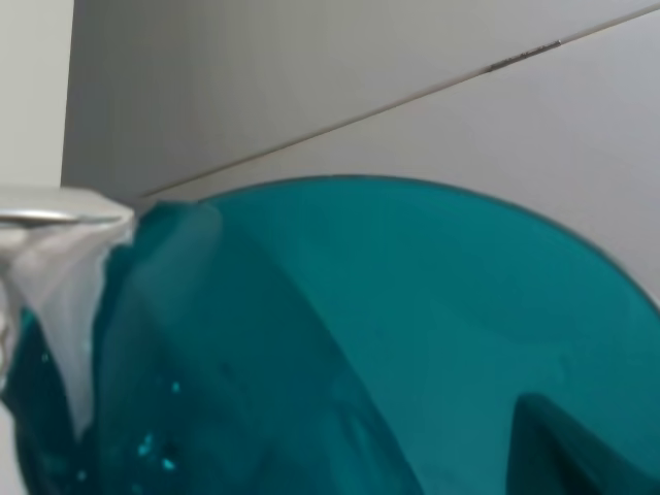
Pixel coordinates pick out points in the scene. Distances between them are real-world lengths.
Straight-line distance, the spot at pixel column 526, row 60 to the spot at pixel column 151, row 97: 10 inches.
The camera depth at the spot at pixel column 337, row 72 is 16 inches.
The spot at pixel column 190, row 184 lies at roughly 17 inches from the camera.
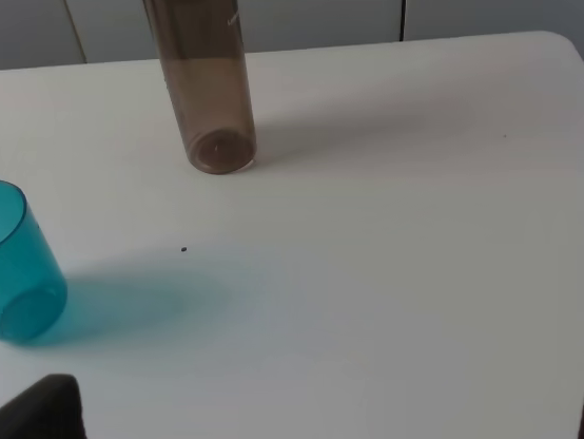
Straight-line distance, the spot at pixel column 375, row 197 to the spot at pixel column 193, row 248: 6 inches.
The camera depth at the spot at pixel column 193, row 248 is 19 inches.
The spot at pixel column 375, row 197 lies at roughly 20 inches from the camera.
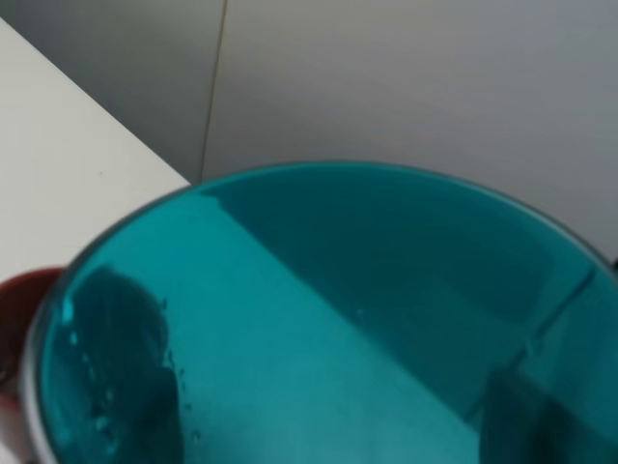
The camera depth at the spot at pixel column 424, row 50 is 18 inches.
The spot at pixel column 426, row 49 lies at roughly 18 inches from the camera.
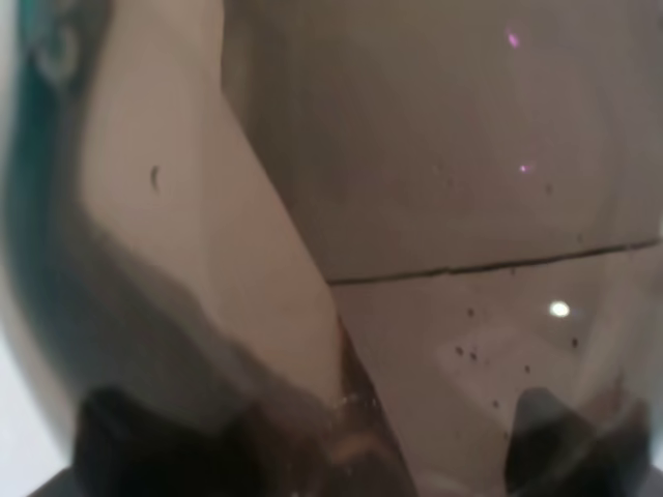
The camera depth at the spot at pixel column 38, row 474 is 9 inches.
